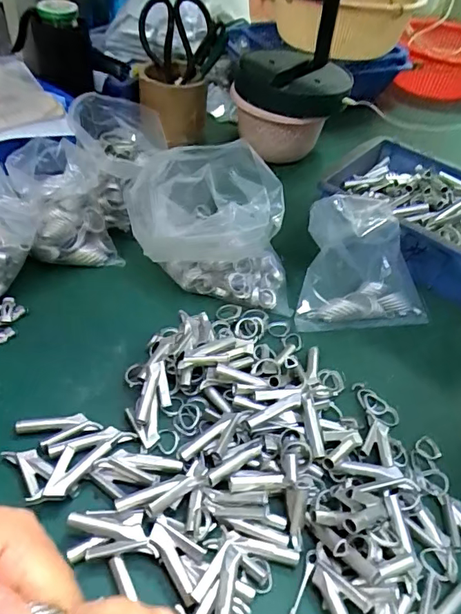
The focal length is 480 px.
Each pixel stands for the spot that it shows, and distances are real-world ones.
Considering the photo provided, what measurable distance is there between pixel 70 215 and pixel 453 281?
422 mm

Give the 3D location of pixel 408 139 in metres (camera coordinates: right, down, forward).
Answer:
(0.293, -0.276, 0.793)

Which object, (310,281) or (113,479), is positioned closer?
(113,479)

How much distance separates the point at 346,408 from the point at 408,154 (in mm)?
394

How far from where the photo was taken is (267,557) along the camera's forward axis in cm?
33.3

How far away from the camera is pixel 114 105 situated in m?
0.564

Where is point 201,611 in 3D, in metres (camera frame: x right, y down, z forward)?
(-0.018, 0.186, 0.294)

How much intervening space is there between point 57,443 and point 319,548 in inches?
8.24

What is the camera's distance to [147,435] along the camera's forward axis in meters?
0.388

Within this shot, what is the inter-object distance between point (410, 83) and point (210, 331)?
2.252 ft

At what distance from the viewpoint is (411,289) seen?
0.508 m

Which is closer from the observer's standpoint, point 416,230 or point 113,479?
point 113,479

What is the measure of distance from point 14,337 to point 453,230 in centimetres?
46.3

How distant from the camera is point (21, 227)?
45.5 cm

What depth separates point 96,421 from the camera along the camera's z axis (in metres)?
0.395

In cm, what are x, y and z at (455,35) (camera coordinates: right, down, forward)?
(42.2, -51.0, 90.5)

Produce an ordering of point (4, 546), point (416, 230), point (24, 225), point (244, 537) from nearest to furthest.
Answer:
point (4, 546), point (244, 537), point (24, 225), point (416, 230)

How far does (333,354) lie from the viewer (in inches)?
18.80

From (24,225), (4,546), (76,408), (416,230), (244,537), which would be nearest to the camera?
(4,546)

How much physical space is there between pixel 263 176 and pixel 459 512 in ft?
1.217

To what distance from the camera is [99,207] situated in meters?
0.553

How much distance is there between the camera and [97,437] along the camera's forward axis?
1.253ft

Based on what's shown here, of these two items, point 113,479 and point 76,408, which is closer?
point 113,479
